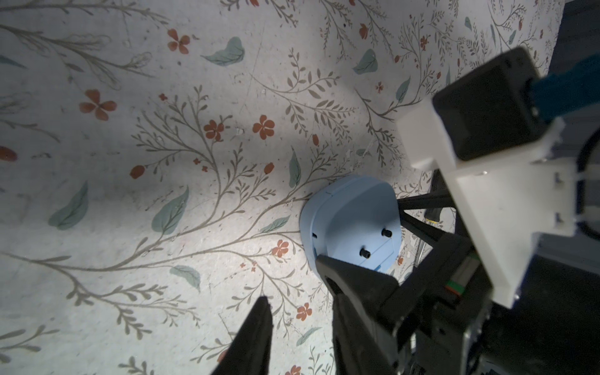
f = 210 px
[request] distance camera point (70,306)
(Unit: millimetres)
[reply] It's about 116 mm away.
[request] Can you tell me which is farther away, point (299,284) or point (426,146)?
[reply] It's point (299,284).
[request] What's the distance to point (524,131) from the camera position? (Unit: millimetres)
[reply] That's 70 mm.
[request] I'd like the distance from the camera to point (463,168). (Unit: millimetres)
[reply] Estimated at 86 mm.
